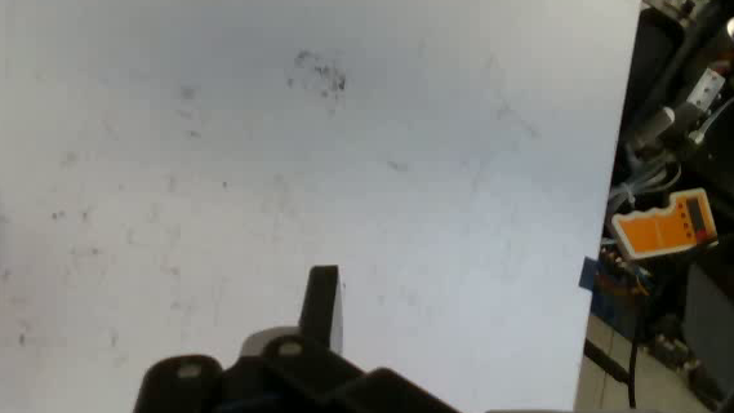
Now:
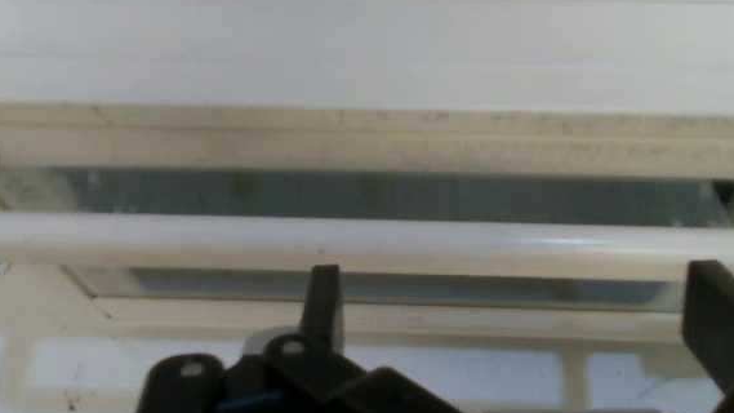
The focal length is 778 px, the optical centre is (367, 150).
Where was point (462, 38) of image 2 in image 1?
out of view
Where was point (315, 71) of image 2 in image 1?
out of view
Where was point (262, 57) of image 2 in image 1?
out of view
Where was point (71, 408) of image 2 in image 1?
out of view
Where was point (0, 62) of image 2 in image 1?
out of view
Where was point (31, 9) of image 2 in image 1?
out of view
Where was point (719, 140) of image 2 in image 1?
out of view
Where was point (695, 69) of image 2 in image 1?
out of view
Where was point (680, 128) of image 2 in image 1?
out of view
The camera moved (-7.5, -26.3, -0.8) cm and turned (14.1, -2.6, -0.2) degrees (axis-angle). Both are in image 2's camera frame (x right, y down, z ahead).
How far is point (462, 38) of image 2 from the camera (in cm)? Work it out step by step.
Match in image 1: out of view, so can't triangulate
Estimated depth ≈ 35.0 cm
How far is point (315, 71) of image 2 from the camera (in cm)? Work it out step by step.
Match in image 1: out of view, so can't triangulate
Estimated depth ≈ 33.9 cm
